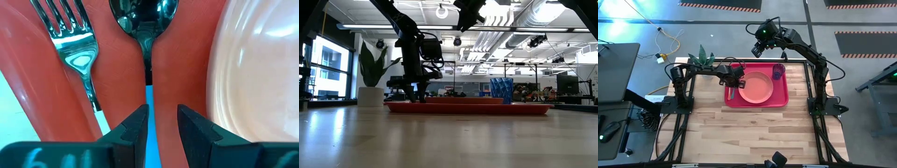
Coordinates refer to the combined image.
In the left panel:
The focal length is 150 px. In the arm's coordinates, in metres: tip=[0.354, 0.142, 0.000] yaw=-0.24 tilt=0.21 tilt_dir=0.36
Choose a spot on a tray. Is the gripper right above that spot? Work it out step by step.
Tray: at (180, 70)
Spot straight below the gripper: (160, 106)
Offset right in the picture ≈ 0.014 m
Offset up in the picture ≈ 0.028 m
Picture right, in the arm's axes = (cos(yaw), sin(yaw)) = (cos(-0.24), sin(-0.24)) = (0.971, -0.238)
Picture up, in the arm's axes = (-sin(yaw), cos(yaw)) = (0.238, 0.971)
Move = offset right × picture right + offset up × picture up = 0.014 × (0.971, -0.238) + 0.028 × (0.238, 0.971) = (0.020, 0.024) m
Goal = tip + move = (0.354, 0.142) + (0.020, 0.024) = (0.374, 0.166) m
Distance to move = √(0.020² + 0.024²) = 0.031 m
Lined up (within 0.02 m)? 0.031 ≥ 0.02, so no
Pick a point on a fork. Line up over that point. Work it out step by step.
Fork: at (75, 42)
Spot straight below the gripper: (160, 106)
Offset right in the picture ≈ -0.058 m
Offset up in the picture ≈ 0.049 m
Picture right, in the arm's axes = (cos(yaw), sin(yaw)) = (cos(-0.24), sin(-0.24)) = (0.971, -0.238)
Picture up, in the arm's axes = (-sin(yaw), cos(yaw)) = (0.238, 0.971)
Move = offset right × picture right + offset up × picture up = -0.058 × (0.971, -0.238) + 0.049 × (0.238, 0.971) = (-0.045, 0.061) m
Goal = tip + move = (0.354, 0.142) + (-0.045, 0.061) = (0.309, 0.203) m
Distance to move = √((-0.045)² + 0.061²) = 0.076 m
Lined up to begin with (within 0.02 m)? 0.076 ≥ 0.02, so no
